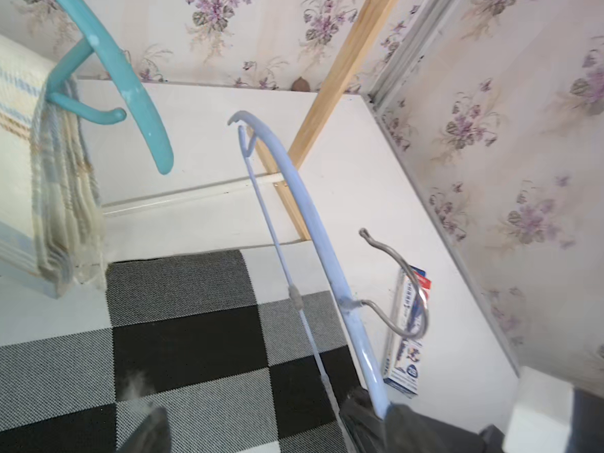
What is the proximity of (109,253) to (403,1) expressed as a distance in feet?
2.237

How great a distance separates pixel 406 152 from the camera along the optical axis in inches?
32.96

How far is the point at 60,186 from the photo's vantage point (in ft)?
0.745

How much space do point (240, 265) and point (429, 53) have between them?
60.6cm

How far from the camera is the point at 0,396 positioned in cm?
30.3

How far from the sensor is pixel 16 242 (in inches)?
9.23

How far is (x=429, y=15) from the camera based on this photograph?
0.714 meters

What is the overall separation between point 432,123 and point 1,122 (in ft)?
2.501

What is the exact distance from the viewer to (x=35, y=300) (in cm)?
35.0

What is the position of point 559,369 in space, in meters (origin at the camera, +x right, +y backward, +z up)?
(0.442, -0.619, -0.231)

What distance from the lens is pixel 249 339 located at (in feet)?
1.395

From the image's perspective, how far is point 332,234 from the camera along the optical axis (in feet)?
1.872

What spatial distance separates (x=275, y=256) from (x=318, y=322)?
105 millimetres

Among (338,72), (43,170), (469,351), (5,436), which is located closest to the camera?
(43,170)

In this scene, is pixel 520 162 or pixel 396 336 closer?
pixel 396 336

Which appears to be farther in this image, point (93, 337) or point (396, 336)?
point (396, 336)

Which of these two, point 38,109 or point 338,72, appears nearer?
point 38,109

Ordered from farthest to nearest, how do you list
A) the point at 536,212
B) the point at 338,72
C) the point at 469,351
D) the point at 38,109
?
1. the point at 536,212
2. the point at 469,351
3. the point at 338,72
4. the point at 38,109

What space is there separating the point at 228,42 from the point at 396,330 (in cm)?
53.5

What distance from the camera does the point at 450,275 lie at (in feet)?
2.083

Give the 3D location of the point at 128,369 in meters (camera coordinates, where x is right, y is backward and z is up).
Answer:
(-0.185, -0.356, -0.142)

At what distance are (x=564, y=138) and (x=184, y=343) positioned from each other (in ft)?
2.117

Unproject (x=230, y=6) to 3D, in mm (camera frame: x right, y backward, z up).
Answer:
(-120, -563, 341)
